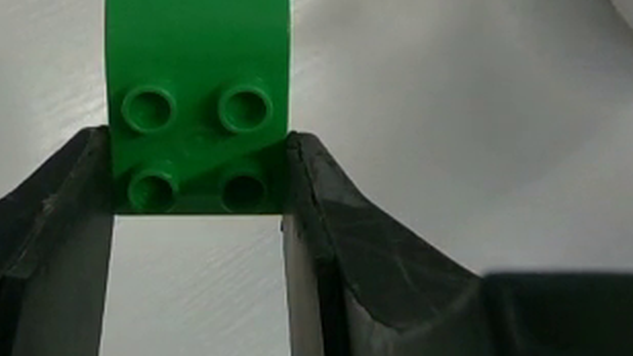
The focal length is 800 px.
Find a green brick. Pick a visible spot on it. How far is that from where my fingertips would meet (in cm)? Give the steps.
Where the fingertips would meet: pixel (195, 148), depth: about 14.9 cm
Green brick: pixel (197, 60), depth: about 13.2 cm
Forward = object depth - fingertip depth = 13.2 - 14.9 = -1.7 cm
Right of the fingertips: about 0.1 cm
Down from the fingertips: about -1.6 cm
Straight-line distance = sqrt(forward^2 + right^2 + down^2) = sqrt((-1.7)^2 + 0.1^2 + (-1.6)^2) = 2.3 cm
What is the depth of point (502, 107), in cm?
42.8
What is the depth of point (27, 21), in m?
0.35
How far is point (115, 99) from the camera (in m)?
0.13
